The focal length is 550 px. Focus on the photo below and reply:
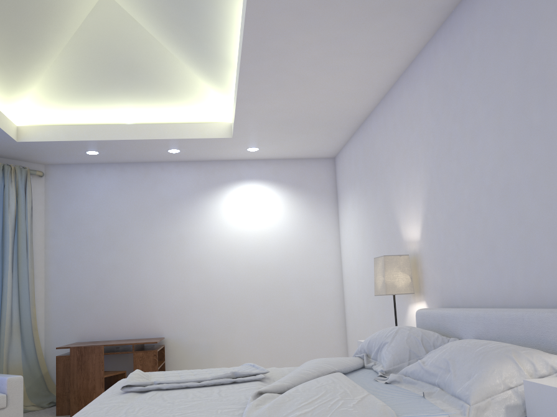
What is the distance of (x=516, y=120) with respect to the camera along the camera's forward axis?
8.47 feet

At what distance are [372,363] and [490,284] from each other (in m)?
0.77

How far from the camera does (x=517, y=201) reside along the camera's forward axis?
258 centimetres

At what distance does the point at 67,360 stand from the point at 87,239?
1.41m

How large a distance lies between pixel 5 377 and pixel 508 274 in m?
3.55

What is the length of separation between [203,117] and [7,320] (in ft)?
8.94

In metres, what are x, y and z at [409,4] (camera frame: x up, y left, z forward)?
(1.13, -0.73, 3.13)

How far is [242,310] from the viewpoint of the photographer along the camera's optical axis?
5.89m

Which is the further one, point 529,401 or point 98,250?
point 98,250

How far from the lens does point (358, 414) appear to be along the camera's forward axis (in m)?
1.78

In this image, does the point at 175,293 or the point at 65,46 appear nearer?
the point at 65,46

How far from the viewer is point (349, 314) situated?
229 inches

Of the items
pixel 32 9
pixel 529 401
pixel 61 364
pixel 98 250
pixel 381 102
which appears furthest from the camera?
pixel 98 250

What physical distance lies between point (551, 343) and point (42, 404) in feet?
15.9

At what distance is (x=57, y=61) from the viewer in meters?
4.81

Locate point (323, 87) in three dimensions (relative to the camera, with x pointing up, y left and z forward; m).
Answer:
(0.92, -0.34, 4.24)

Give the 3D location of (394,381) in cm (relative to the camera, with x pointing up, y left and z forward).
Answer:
(-79, -53, 248)

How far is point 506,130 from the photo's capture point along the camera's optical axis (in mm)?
2666

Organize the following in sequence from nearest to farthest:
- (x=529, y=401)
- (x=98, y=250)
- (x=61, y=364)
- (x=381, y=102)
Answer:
(x=529, y=401), (x=381, y=102), (x=61, y=364), (x=98, y=250)

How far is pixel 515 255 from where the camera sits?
2.61 m

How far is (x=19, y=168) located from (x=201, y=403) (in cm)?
434

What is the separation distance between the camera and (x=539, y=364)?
1.91 meters

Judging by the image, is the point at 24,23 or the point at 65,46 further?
the point at 65,46
